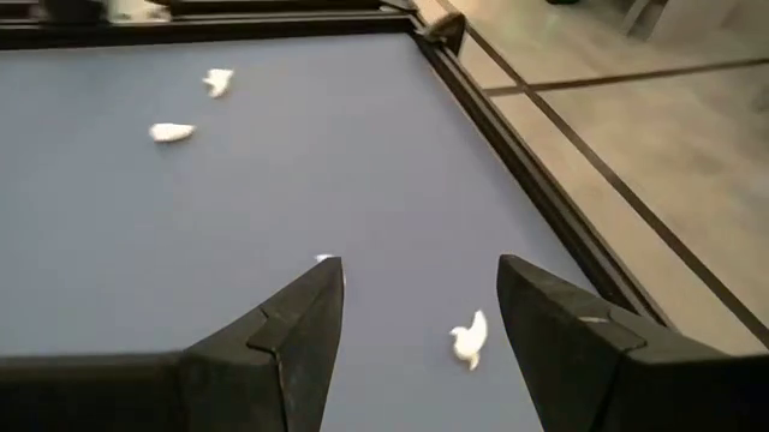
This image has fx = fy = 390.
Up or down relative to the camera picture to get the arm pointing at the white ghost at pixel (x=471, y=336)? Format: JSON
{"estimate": "down"}
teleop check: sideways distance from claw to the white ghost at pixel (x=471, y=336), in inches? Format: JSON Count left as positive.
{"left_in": -1.8}
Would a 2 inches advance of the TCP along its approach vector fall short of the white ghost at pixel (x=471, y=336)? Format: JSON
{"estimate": true}
